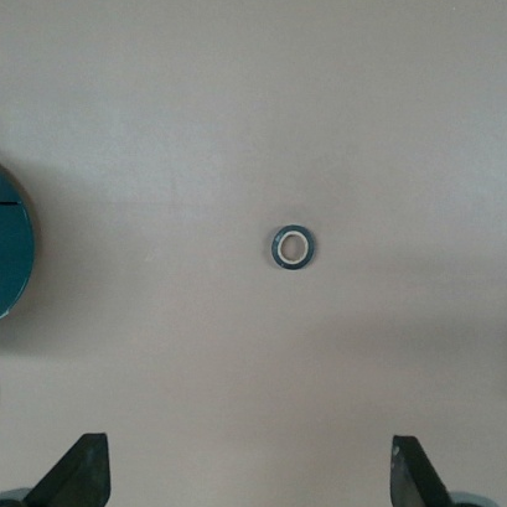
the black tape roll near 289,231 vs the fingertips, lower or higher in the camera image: higher
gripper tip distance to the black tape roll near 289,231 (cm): 44
